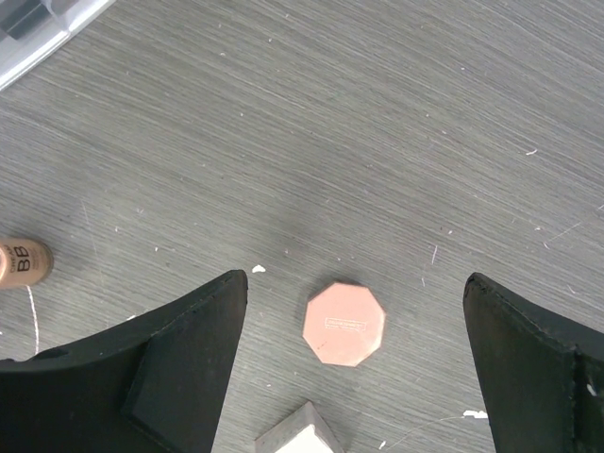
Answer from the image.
**If the gripper sweeps from the far left of the camera view to the far right, does it pass the tan bottle at (8, 263) before or after passing its current position?
Options: before | after**
before

**Where would you grab the tan bottle at (8, 263), its left or right side, to pull it out toward the nearest side edge of the image?
Options: left | right**
left

